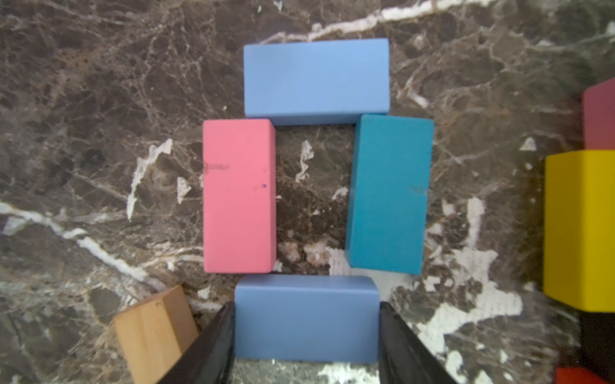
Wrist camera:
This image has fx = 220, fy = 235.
[request] On which side, left or right, of the fingers is the tan wooden block at 153,329?
[reply] Left
[request] from the fingertips, is the teal matte brick at 389,194 under 0.1 m away
[reply] Yes
[request] lateral delta fingertips to the pink matte brick at 238,196
[reply] 0.029 m left
[request] In the hand cam, gripper up or down to aim squarely at the pink matte brick at 238,196?
[reply] Up
[request] Could you estimate how far the pink matte brick at 238,196 is from the camera?
[reply] 0.090 m
[request] how far to the light blue matte domino-shaped brick at 306,317 from the fingertips
[reply] 0.007 m
